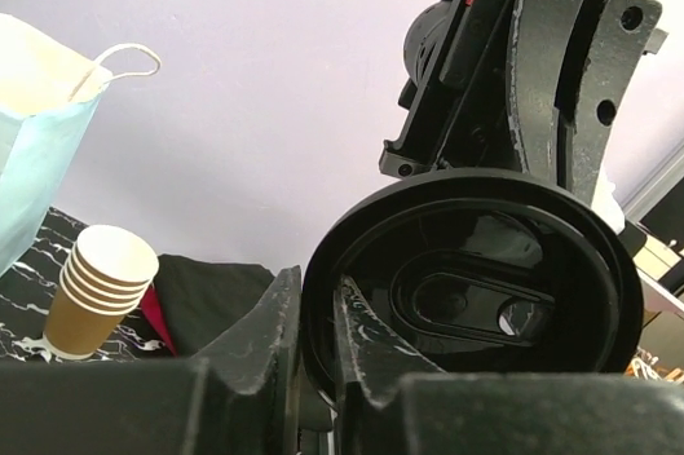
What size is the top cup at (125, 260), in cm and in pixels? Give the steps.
Real size ≈ 8.5 cm
Opposite edges: (79, 237), (154, 274)
Size in the image = sqrt((154 - 79)^2 + (274 - 237)^2) = 84 px
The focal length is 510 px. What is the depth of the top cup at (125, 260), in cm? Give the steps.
Depth = focal length * real size / size in the image = 510 * 8.5 / 84 = 51.6 cm
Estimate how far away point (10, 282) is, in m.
0.60
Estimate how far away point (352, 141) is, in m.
0.80
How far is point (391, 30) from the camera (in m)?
0.73
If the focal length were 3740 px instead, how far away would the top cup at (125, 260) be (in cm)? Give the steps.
Depth = focal length * real size / size in the image = 3740 * 8.5 / 84 = 378.5 cm
